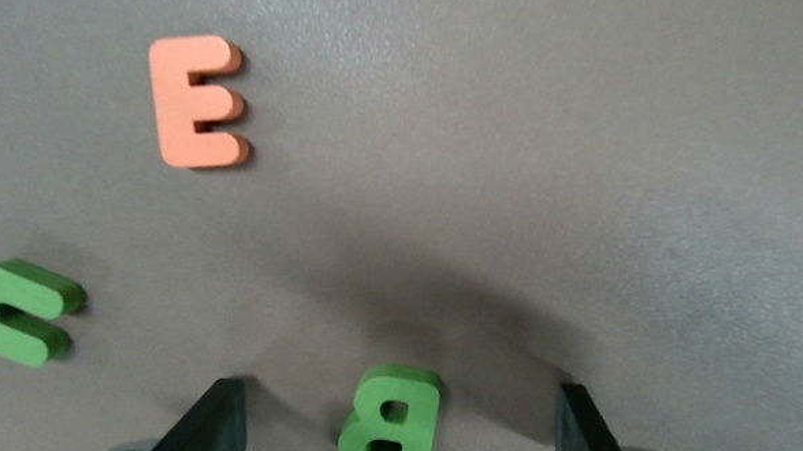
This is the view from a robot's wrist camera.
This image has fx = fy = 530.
Operator: Sliding the small green letter seen at (386, 438) away from the pale orange letter seen at (189, 103)? Push it right or left, as the camera sees it?
Robot: Right
Operator: Holding the gripper still, which way must the pale orange letter seen at (189, 103) be shifted, left or right as the camera sees it, to end up at the gripper?
Robot: Right
Operator: If each object's y is its pixel distance from the top edge of the image, which is farther from zero, the small green letter seen at (386, 438) or the pale orange letter seen at (189, 103)?
Robot: The small green letter
